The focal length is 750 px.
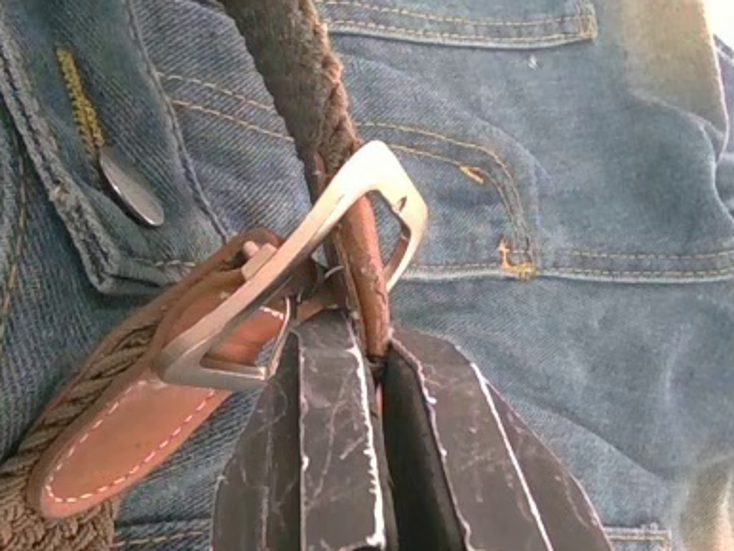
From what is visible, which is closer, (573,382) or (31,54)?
(31,54)

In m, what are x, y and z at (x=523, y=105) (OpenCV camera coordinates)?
(0.052, -0.057, 0.250)

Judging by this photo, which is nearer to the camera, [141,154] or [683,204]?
[141,154]

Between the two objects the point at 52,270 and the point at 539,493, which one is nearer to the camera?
the point at 539,493

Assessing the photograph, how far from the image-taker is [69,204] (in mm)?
122

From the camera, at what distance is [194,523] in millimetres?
140

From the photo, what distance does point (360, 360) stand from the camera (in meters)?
0.081

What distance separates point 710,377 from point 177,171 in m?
0.209

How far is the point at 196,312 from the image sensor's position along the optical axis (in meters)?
0.102

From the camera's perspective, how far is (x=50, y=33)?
0.130 m

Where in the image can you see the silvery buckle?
[316, 268]

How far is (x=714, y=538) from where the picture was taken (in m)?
0.277

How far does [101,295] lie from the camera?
0.417 feet

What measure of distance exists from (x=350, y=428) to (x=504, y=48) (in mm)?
206

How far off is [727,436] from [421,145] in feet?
0.551

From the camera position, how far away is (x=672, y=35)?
28.4cm

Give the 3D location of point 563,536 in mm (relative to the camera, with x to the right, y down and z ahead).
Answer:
(17, 22, 64)

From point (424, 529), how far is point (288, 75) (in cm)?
6.6
